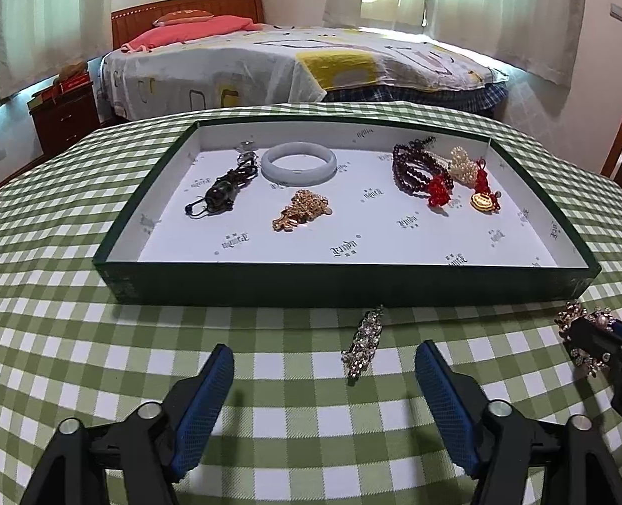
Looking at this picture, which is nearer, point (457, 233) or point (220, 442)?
point (220, 442)

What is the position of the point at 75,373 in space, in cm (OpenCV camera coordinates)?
(-13.6, 6.5, 12.6)

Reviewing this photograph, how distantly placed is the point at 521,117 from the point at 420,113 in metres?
1.374

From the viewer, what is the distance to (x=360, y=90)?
0.611 m

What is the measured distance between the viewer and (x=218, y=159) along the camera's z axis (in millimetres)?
291

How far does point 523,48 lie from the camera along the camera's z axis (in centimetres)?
103.9

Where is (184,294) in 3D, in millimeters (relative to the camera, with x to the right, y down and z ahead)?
(-69, 22, 157)

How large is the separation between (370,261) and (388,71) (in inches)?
26.26

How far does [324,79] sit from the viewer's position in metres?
0.537

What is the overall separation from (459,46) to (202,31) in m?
1.571

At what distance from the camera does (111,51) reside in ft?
4.807

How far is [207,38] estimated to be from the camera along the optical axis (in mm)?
1435

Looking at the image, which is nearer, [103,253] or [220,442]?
[220,442]

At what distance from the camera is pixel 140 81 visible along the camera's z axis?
1027 millimetres

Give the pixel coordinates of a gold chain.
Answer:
(301, 209)

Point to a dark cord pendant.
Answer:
(220, 192)

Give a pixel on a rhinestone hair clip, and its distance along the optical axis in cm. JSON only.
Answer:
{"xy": [363, 342], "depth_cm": 14.3}

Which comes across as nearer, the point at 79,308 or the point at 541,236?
the point at 79,308

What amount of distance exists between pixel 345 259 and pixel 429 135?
0.200 metres

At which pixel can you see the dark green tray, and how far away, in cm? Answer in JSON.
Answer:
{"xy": [346, 280], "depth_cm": 14.7}

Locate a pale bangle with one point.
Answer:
[298,164]

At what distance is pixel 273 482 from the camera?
0.100m
